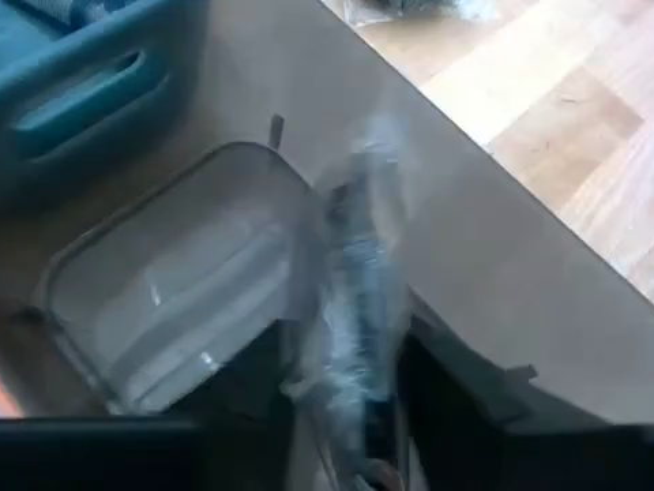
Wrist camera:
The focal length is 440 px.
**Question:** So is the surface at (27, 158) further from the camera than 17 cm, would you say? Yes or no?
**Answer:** No.

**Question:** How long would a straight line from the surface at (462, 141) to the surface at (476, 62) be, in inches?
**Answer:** Approximately 5.8 in.

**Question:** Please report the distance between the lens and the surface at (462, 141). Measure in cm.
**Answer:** Approximately 13.1 cm.

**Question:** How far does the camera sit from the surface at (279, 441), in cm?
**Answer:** Approximately 7.3 cm.

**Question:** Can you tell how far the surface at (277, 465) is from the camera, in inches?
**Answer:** Approximately 2.8 in.

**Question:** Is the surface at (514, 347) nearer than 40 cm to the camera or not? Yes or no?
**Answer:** Yes.

